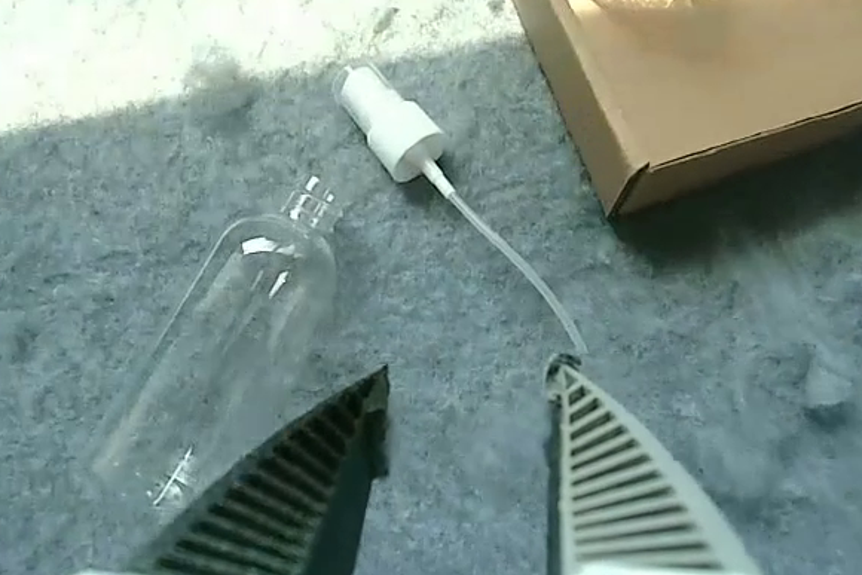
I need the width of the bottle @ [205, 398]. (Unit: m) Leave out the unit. 0.050
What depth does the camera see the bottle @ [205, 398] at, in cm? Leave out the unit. 23.0
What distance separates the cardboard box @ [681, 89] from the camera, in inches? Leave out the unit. 9.1
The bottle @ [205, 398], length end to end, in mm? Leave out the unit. 122
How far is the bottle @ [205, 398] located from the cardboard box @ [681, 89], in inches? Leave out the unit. 7.6
